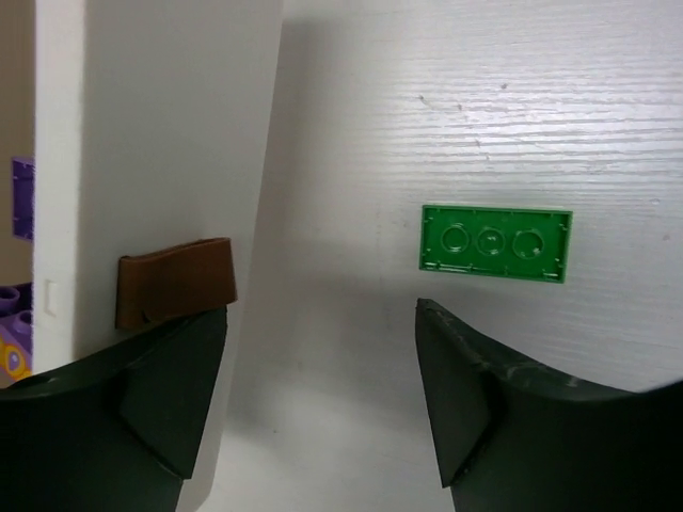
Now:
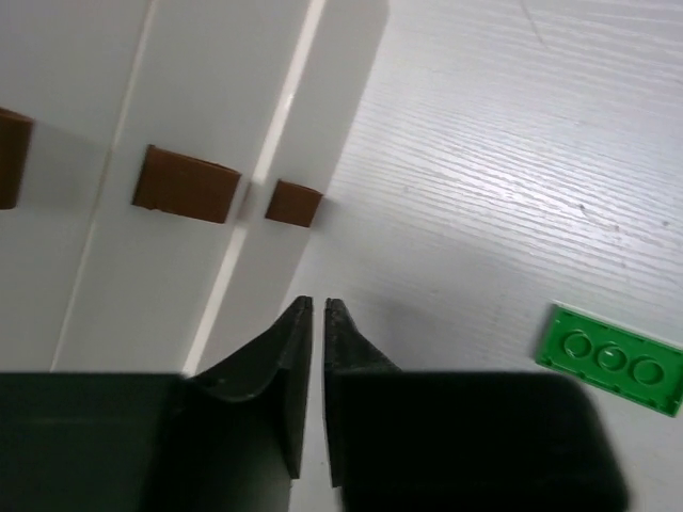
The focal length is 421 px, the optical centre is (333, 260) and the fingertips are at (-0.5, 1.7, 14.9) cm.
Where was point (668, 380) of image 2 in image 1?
[549, 245]
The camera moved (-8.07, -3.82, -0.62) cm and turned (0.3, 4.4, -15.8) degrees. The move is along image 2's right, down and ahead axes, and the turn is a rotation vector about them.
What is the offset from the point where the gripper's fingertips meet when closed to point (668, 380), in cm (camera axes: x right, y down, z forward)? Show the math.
Same point in image 1: (549, 245)
Lens distortion: small
With the camera's turn undone = (549, 245) rotated by (-0.3, -4.4, 15.8) degrees = (506, 301)
Shift in x = 506 − 668 = -162 px
Pixels from centre = 506 − 333 = 173 px
Depth = (focal length × move right − pixels from centre × move ahead) ÷ shift = (421 × (-8.07) − 173 × (-0.62)) ÷ (-162) = (-3397.47 − (-107.26)) ÷ (-162) = -3290.21 ÷ (-162) = 20.3 cm
Right of the camera ≈ 16.4 cm
Down from the camera ≈ 5.9 cm
From the fingertips = (right, down, depth) − fingertips = (16.4, 5.9, 20.3) − (-0.5, 1.7, 14.9) = (16.9, 4.2, 5.4) cm
Between the fingers? no
